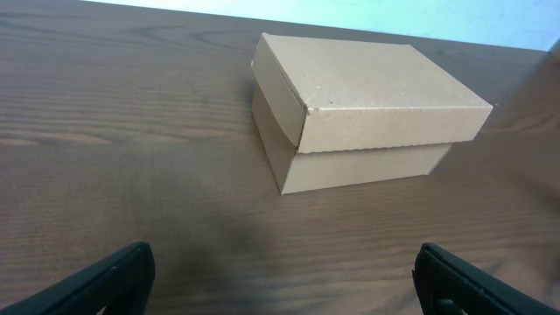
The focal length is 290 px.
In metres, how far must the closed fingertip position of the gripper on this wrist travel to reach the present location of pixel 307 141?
0.13

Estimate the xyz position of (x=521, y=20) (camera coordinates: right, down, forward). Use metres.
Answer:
(0.627, -0.359, 0.737)

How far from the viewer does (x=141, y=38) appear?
0.43m

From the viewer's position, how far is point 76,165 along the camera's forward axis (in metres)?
0.26

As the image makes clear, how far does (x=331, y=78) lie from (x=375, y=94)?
1.57 inches

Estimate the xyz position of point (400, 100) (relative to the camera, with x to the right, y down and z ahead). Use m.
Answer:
(0.100, -0.048, 0.238)

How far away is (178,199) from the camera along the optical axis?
0.26 m

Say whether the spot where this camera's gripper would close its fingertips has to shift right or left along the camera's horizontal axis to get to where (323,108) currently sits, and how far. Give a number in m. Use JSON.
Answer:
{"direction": "right", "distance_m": 0.031}

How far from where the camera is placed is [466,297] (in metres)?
0.07

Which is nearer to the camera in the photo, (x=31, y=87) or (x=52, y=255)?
(x=52, y=255)

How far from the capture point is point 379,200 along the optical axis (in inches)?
11.86

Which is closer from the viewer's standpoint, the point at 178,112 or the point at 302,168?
the point at 302,168

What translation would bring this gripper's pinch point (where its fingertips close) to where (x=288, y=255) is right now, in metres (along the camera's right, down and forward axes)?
(0.007, 0.049, 0.144)

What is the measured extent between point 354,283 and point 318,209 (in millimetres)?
73

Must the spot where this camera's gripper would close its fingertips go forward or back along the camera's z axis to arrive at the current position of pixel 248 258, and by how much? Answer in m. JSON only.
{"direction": "forward", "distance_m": 0.136}

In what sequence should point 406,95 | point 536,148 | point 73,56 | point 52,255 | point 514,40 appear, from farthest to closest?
point 514,40
point 536,148
point 73,56
point 406,95
point 52,255

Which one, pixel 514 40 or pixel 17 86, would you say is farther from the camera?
pixel 514 40

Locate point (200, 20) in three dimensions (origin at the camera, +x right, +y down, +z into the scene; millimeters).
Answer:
(-148, -252, 518)

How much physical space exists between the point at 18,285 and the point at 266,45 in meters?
0.26

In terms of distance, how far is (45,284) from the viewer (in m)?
0.19

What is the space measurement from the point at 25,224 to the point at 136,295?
19.9 cm

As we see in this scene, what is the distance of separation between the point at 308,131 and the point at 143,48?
0.33 meters

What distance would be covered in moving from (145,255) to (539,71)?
94.4cm

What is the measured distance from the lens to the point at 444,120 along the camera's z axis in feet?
0.84

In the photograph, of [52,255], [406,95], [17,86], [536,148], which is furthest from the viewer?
[536,148]

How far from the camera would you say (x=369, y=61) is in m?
0.29

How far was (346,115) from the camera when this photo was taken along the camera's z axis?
21.5 centimetres
